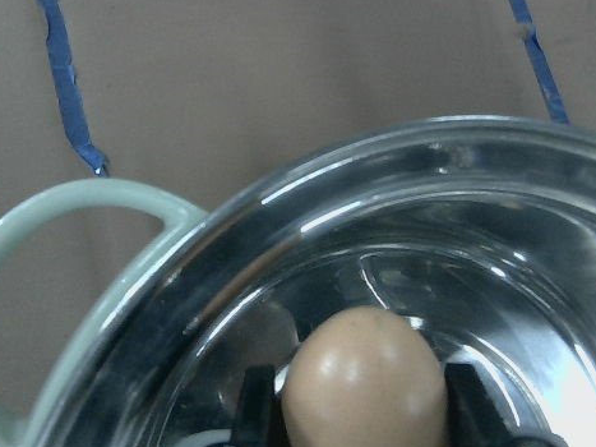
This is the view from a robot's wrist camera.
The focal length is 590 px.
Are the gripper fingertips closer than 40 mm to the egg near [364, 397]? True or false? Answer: True
